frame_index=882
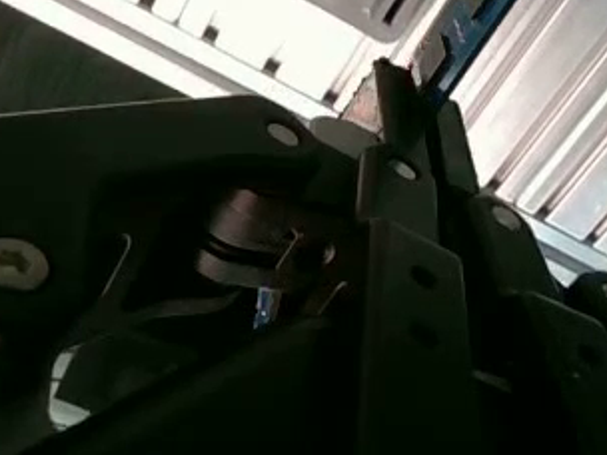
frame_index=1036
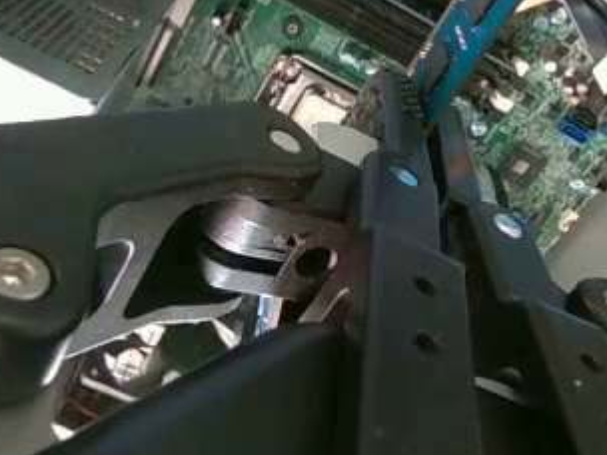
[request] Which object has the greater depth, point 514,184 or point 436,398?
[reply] Point 514,184.
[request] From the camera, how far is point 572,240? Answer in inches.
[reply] 17.7 inches.
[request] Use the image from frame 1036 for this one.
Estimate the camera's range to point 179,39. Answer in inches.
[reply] 16.3 inches.
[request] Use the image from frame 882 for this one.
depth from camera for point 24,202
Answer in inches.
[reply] 3.3 inches.
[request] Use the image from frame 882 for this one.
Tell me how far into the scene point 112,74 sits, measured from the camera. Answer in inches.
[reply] 54.4 inches.
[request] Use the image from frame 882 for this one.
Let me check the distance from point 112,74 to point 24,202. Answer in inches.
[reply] 53.4 inches.
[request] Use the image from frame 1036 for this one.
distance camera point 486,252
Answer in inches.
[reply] 4.7 inches.
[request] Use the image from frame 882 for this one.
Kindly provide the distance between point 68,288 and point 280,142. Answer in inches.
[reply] 1.8 inches.
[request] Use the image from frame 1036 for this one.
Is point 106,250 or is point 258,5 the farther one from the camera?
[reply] Point 258,5.
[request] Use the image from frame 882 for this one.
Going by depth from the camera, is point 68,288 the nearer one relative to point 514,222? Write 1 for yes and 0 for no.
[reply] 1
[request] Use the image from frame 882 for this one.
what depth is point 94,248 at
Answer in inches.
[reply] 3.4 inches.
